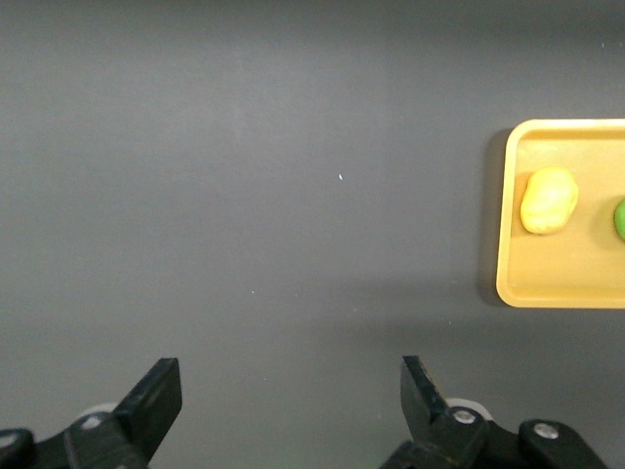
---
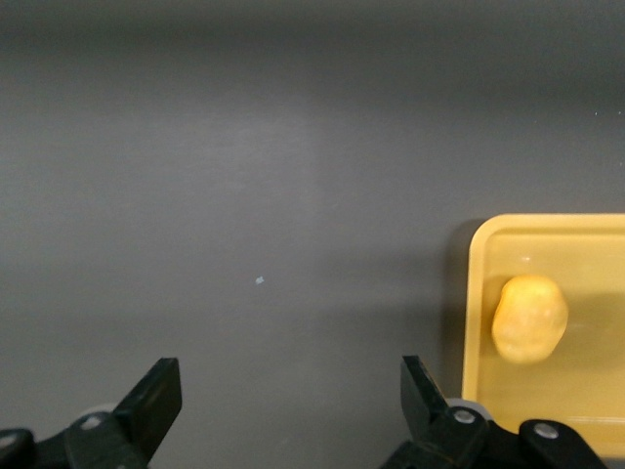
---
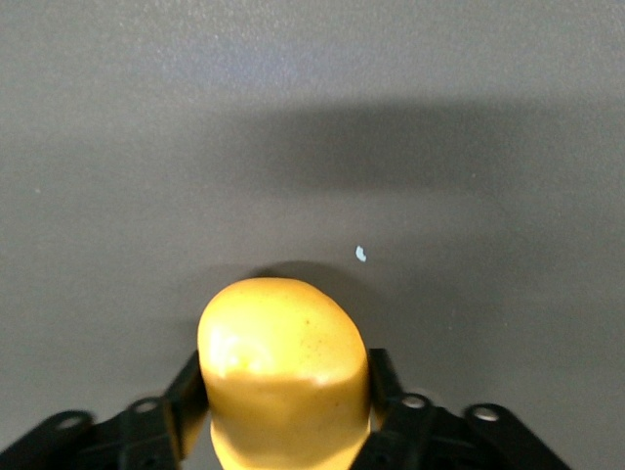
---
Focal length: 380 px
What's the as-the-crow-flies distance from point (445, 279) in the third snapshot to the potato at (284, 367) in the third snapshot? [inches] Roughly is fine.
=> Approximately 3 inches
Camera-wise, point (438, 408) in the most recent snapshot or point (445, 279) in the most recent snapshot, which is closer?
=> Point (438, 408) in the most recent snapshot
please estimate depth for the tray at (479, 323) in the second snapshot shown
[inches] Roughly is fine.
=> Approximately 16 inches
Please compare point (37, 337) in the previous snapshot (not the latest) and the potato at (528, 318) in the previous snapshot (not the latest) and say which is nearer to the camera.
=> The potato at (528, 318) in the previous snapshot (not the latest)
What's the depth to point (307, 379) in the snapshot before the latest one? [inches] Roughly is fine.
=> Approximately 17 inches
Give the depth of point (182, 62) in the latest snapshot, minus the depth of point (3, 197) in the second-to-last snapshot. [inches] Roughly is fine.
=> -12 inches
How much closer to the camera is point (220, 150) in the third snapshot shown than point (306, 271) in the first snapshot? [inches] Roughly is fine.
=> 17 inches
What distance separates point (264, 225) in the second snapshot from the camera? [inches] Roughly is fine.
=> Approximately 17 inches
